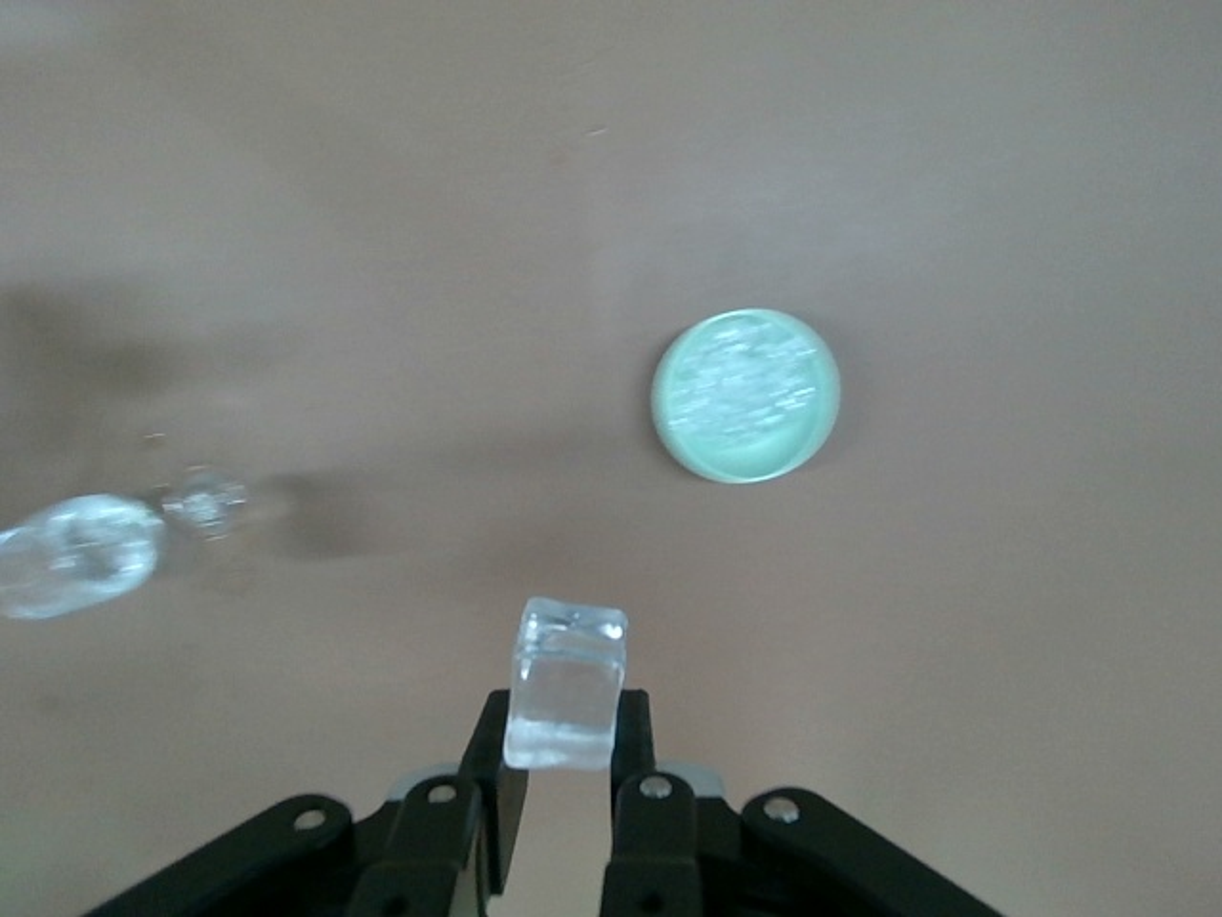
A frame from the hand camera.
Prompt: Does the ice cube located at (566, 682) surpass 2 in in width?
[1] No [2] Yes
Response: [1]

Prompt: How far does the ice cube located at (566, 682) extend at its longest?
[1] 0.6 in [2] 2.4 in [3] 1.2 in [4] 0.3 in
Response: [3]

